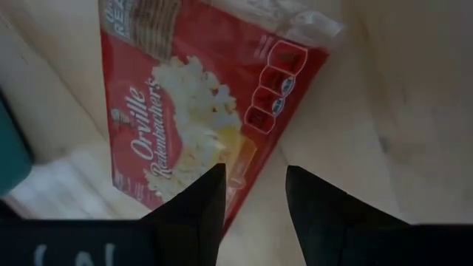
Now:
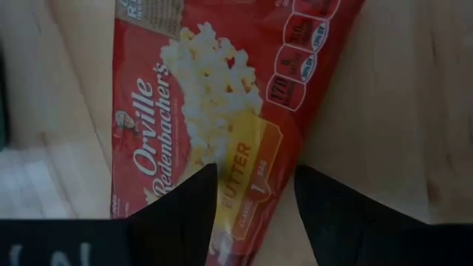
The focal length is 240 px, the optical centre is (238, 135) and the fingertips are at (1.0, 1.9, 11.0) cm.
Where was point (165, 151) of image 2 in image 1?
[160, 144]
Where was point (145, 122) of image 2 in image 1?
[140, 120]
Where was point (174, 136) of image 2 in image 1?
[167, 134]
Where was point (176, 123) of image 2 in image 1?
[168, 126]
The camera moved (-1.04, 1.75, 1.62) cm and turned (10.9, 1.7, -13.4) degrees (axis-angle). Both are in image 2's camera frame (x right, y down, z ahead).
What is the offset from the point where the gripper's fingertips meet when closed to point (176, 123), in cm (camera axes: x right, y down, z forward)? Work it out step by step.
Match in image 1: (168, 126)
Lens distortion: small
With the camera's turn undone = (168, 126) rotated by (-10.9, -1.7, 13.4) degrees = (159, 154)
Disparity in y = 154 - 123 = 31 px
Pixels from centre = 154 - 135 = 19 px
Depth = (focal length × move down - pixels from centre × move ahead) / disparity = (240 × 1.75 - 19 × 1.62) / 31 = (420 - 30.78) / 31 = 389.22 / 31 = 12.6 cm
Right of the camera = (x - centre x) × depth / focal length = (176 - 238) × 12.6 / 240 = -3.3 cm
Down from the camera = (y - centre y) × depth / focal length = (123 - 135) × 12.6 / 240 = -0.6 cm
From the fingertips = (right, down, depth) - fingertips = (-3.3, -0.6, 12.6) - (1.0, 1.9, 11.0) = (-4.3, -2.5, 1.6) cm
If I closed now, would that point be between the fingertips? no
